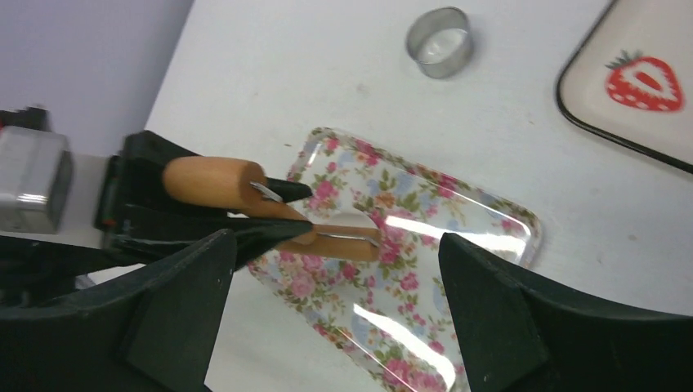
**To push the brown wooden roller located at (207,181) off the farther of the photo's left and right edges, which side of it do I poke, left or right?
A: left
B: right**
A

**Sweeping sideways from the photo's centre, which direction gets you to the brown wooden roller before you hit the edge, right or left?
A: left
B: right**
A

